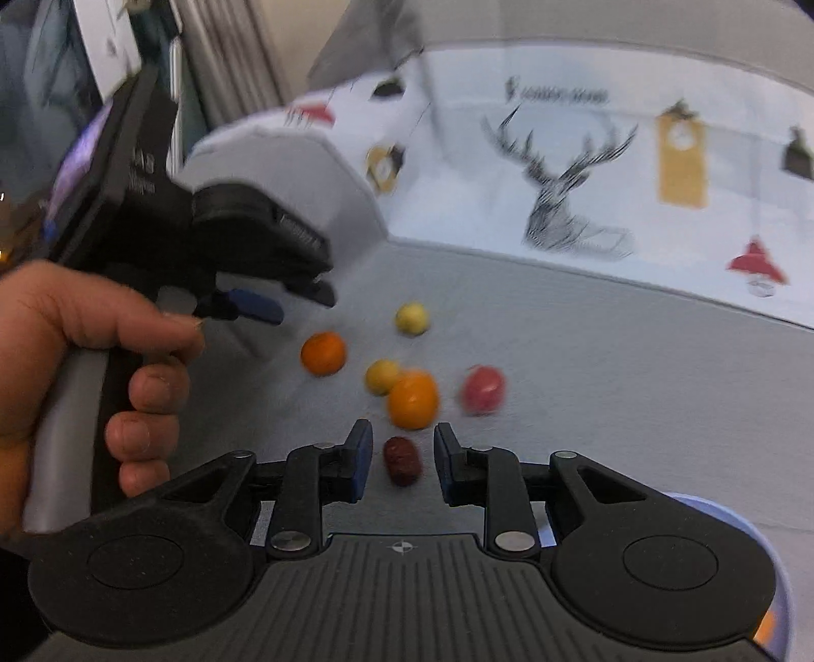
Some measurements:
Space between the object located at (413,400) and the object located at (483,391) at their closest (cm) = 1.7
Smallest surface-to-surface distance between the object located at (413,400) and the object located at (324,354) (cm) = 6.6
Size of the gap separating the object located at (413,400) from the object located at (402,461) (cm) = 1.0
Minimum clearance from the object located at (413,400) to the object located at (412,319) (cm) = 5.4
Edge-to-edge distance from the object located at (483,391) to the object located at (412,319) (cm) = 6.9
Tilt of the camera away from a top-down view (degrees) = 46
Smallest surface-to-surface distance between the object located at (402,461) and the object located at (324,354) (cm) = 9.0
